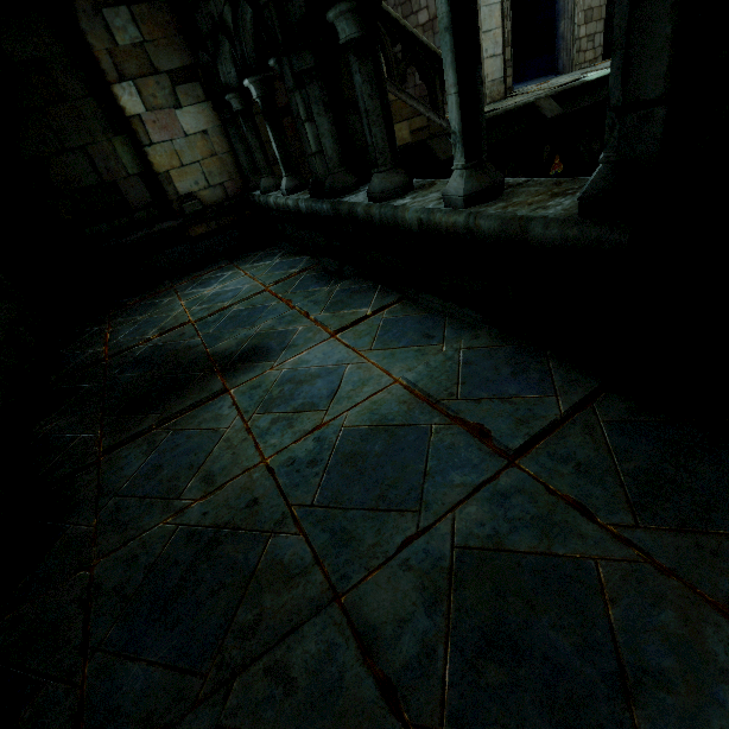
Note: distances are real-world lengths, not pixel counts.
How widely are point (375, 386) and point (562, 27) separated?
620 inches

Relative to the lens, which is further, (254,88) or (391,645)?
(254,88)

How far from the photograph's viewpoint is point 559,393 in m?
2.04

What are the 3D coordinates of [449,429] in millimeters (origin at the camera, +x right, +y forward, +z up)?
(465, 2086, -357)

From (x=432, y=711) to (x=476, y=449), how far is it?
1.05 m

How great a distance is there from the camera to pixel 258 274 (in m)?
5.26

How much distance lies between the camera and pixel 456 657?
1259 mm

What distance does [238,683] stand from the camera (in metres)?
1.33

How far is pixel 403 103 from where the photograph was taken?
7289mm

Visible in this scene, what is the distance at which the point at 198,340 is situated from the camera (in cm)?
400

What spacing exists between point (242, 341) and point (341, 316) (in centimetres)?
101

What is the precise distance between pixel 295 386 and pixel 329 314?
1049 mm

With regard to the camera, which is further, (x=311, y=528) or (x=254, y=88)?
(x=254, y=88)

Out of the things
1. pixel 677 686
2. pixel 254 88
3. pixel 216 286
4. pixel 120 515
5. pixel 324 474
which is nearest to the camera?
pixel 677 686

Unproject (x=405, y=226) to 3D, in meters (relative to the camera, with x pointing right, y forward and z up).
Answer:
(0.31, 2.85, 1.04)

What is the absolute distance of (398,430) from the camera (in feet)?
7.14

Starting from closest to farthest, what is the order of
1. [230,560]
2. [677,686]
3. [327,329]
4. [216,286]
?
[677,686]
[230,560]
[327,329]
[216,286]

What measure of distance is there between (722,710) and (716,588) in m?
0.34

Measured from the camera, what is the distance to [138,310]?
5.46 metres

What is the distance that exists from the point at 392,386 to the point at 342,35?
2460 millimetres

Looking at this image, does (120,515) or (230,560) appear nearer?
(230,560)

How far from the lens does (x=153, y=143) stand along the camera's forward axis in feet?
18.4

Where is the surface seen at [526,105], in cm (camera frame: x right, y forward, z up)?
(370, 869, 592)
